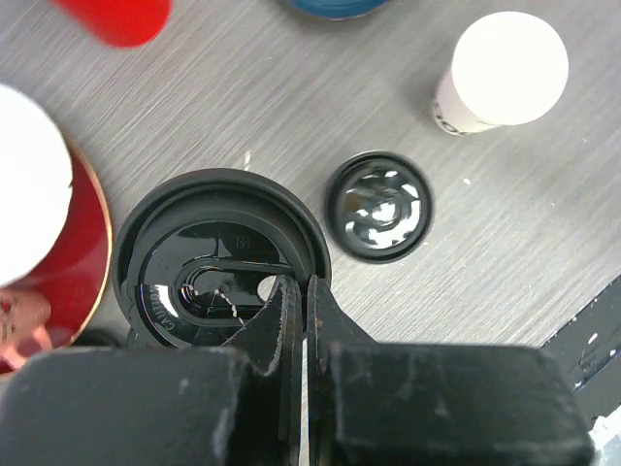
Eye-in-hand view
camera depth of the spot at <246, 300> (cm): 15.1
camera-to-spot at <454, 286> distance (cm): 41.9
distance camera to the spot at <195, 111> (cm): 41.5
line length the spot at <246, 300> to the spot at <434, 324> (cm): 32.3
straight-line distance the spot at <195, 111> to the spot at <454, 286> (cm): 34.4
